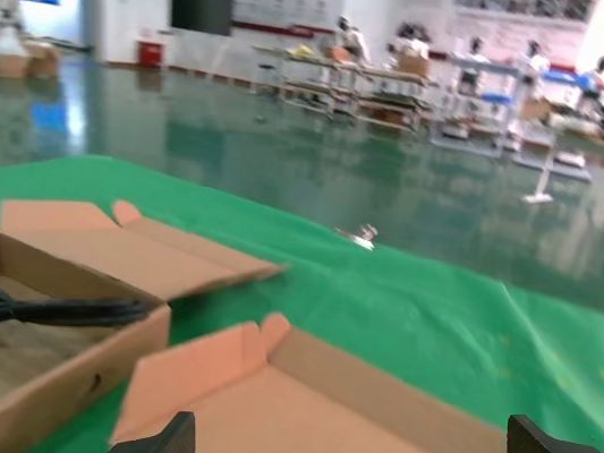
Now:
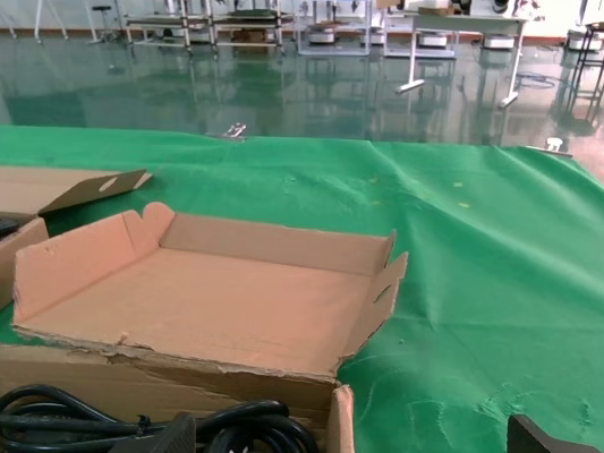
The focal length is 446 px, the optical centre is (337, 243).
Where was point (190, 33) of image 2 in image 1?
[335, 102]
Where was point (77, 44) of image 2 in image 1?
[237, 92]
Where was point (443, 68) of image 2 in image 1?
[574, 187]
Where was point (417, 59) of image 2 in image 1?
[550, 174]
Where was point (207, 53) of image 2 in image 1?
[344, 123]
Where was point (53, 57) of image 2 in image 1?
[215, 98]
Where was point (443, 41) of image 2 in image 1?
[580, 160]
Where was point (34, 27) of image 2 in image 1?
[208, 72]
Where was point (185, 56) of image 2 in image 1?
[324, 120]
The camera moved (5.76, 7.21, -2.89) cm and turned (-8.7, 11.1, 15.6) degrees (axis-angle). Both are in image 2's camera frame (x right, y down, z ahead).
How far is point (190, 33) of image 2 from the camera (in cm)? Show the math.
In image 1: (335, 102)
Lens distortion: small
Without the rotation = (335, 102) rotated by (8.7, -11.1, -15.6) degrees = (194, 37)
Parallax in x = 194 - 190 = 4 px, too small to triangulate
Estimated depth ≈ 465.7 cm
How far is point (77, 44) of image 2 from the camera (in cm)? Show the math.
In image 1: (237, 92)
Lens distortion: small
Without the rotation = (237, 92) rotated by (8.7, -11.1, -15.6) degrees = (78, 48)
Parallax in y = 48 - 44 = 4 px, too small to triangulate
Estimated depth ≈ 483.7 cm
